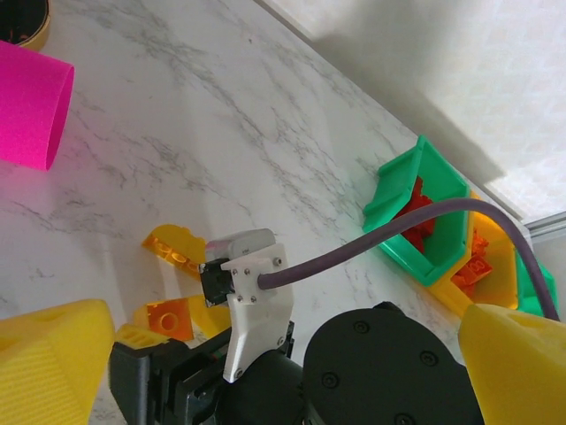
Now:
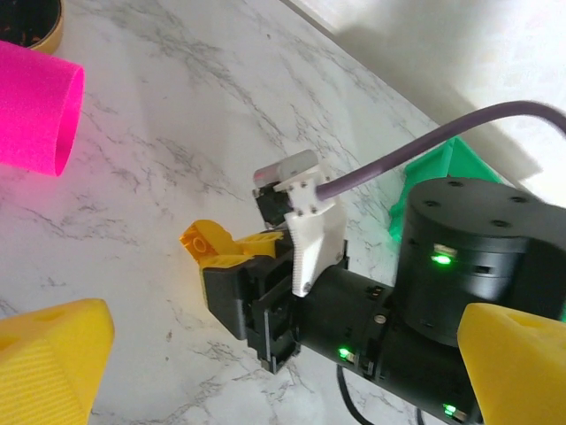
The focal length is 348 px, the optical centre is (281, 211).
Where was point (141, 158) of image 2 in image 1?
[127, 156]
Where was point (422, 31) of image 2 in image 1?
[395, 41]
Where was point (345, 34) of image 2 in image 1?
[323, 41]
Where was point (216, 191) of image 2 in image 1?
[199, 189]
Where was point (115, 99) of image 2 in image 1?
[101, 98]
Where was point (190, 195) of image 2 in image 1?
[175, 191]
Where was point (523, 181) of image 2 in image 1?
[487, 185]
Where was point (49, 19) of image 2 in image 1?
[36, 18]
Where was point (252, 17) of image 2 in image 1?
[234, 22]
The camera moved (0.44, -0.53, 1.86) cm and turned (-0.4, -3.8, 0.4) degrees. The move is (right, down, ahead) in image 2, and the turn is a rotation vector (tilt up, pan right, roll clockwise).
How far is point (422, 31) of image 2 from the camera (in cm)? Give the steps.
Same point in image 1: (395, 41)
Lens distortion: small
With the camera's turn undone = (395, 41) rotated by (0.4, 3.8, -0.4) degrees = (420, 33)
Shift in x = 420 - 422 = -2 px, too small to triangulate
Estimated depth ≈ 52.9 cm
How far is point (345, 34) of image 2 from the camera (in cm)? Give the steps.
Same point in image 1: (323, 41)
Lens distortion: small
With the camera's turn undone = (323, 41) rotated by (0.4, 3.8, -0.4) degrees = (346, 36)
Shift in y = 36 - 34 = 2 px, too small to triangulate
Estimated depth ≈ 56.1 cm
